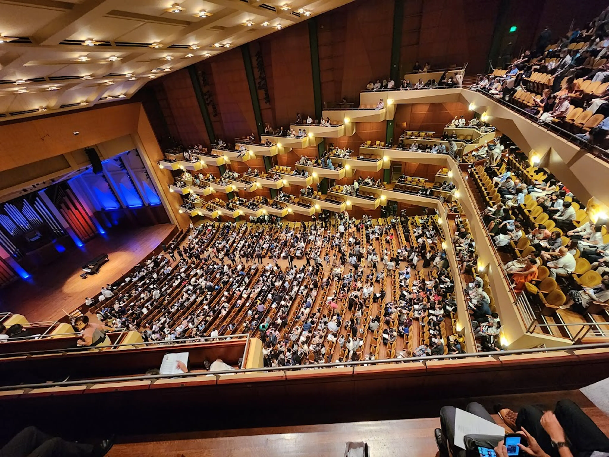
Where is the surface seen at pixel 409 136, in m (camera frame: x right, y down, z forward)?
(4.77, -4.16, 11.80)

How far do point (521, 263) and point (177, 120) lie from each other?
17.9 m

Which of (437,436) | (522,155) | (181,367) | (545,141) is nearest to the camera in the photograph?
(437,436)

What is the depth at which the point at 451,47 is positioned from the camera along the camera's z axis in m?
10.3

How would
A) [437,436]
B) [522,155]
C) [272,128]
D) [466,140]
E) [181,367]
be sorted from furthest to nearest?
[272,128], [466,140], [522,155], [181,367], [437,436]

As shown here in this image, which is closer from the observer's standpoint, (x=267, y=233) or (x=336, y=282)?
(x=336, y=282)

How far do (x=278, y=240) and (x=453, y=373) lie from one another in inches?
459

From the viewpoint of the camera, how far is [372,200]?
12.9 metres

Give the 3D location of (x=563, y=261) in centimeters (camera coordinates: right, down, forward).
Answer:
(410, 52, 413)

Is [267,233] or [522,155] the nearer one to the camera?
[522,155]

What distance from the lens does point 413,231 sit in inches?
449

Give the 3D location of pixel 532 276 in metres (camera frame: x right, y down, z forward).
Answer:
(3.85, 0.81, 4.41)

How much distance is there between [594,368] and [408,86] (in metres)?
11.1

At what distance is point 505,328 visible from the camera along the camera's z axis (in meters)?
4.89

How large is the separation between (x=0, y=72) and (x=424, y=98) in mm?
12110

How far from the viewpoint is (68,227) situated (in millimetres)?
15422

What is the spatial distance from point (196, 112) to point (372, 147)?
10468mm

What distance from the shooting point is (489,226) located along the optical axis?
626 cm

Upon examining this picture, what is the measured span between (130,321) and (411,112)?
563 inches

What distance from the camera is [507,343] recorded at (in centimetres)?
473

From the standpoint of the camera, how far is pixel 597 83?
4.64m

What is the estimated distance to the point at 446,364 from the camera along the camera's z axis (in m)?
2.30

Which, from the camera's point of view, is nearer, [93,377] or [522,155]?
[93,377]
